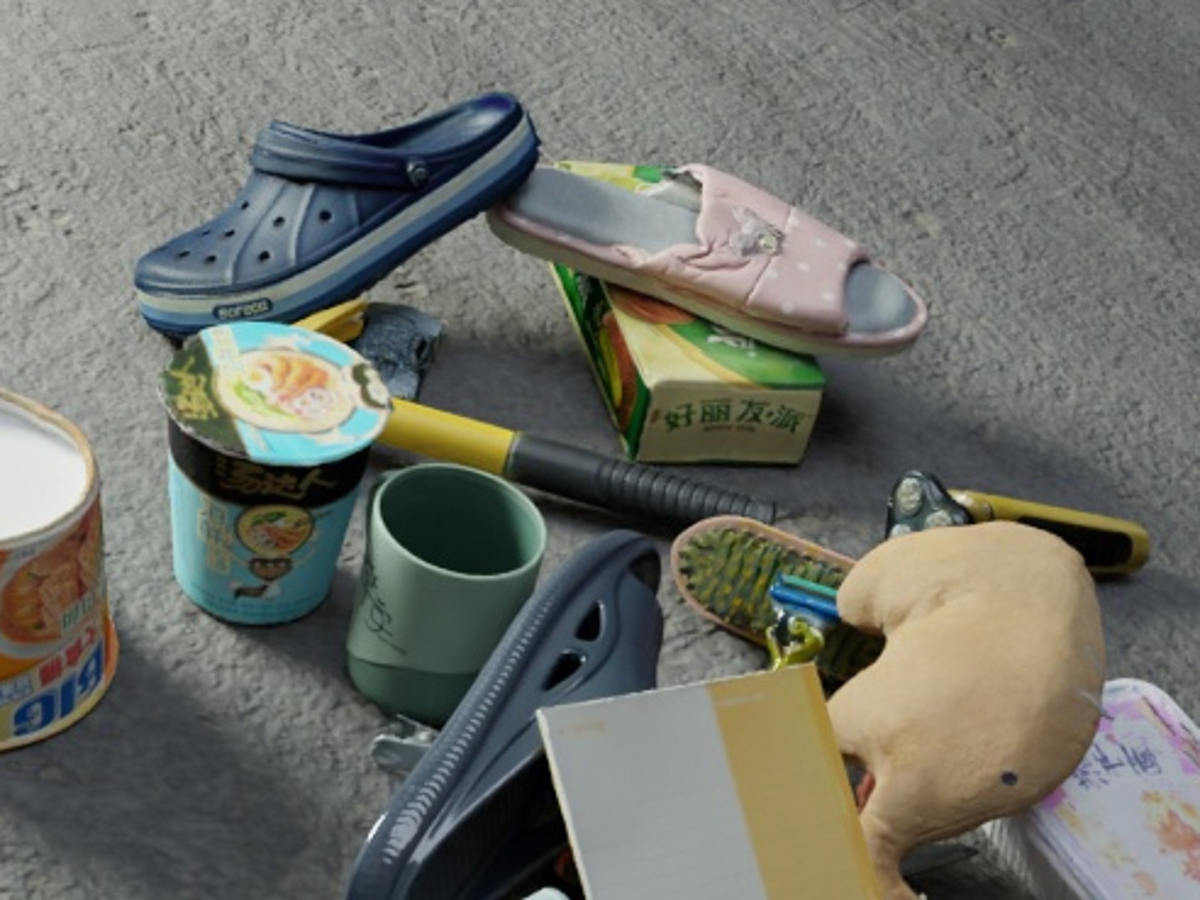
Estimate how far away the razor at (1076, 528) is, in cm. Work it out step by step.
Edges: (887, 503), (1150, 553)
Real size across the view ≈ 15.6 cm
Size in the image = √((1150 - 887)² + (553 - 503)²) = 268 px
Focal length ≈ 2240 px
Distance = focal length · real size / size in the image = 2240 · 15.6 / 268 = 130.4 cm
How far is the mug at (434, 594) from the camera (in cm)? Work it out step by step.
Edges: (470, 468), (419, 722)
Real size across the view ≈ 12.6 cm
Size in the image = √((470 - 419)² + (722 - 468)²) = 259 px
Distance = focal length · real size / size in the image = 2240 · 12.6 / 259 = 109.0 cm
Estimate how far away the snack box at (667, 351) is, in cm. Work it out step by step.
Edges: (622, 163), (745, 464)
Real size across the view ≈ 20.0 cm
Size in the image = √((745 - 622)² + (464 - 163)²) = 325 px
Distance = focal length · real size / size in the image = 2240 · 20.0 / 325 = 137.8 cm
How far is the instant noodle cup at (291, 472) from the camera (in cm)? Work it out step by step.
Edges: (276, 323), (276, 625)
Real size across the view ≈ 14.9 cm
Size in the image = 625 - 323 = 302 px
Distance = focal length · real size / size in the image = 2240 · 14.9 / 302 = 110.5 cm
